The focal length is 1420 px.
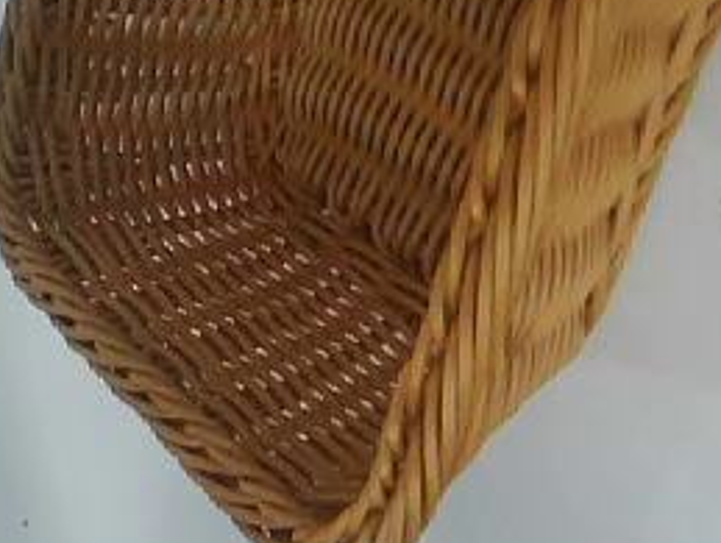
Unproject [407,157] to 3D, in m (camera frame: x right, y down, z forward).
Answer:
(0.012, -0.029, 0.361)

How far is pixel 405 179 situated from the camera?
0.362 m

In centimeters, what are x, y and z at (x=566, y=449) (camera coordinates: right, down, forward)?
(4.9, 4.2, 33.7)

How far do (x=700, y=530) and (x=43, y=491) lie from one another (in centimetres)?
28.1

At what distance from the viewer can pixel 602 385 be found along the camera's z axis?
32.9 centimetres

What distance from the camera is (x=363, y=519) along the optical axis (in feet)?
0.881

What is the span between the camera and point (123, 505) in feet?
1.572

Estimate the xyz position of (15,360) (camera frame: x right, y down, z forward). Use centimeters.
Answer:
(-12.5, 3.2, 52.7)

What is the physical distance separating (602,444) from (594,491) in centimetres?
1.1

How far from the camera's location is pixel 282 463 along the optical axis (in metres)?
0.302

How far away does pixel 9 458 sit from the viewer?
534 millimetres

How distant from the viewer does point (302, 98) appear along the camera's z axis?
0.388 m

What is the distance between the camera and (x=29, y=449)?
523 mm

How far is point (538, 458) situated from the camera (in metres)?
0.344
